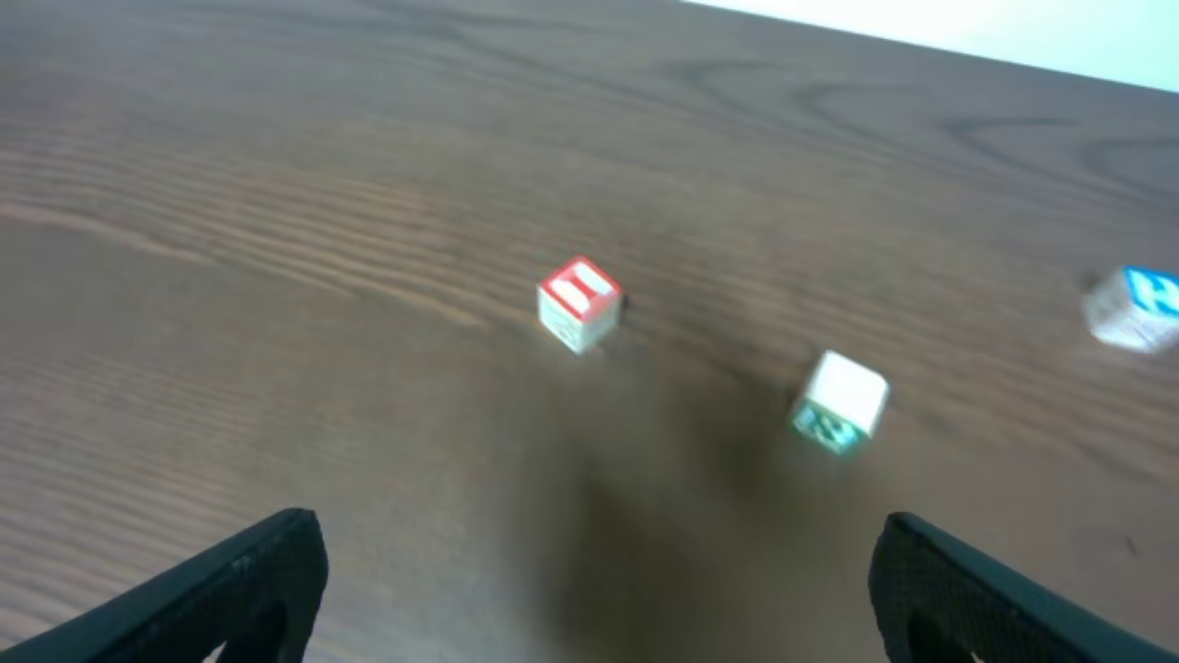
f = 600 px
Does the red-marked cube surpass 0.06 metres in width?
No.
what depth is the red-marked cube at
~0.288 metres.
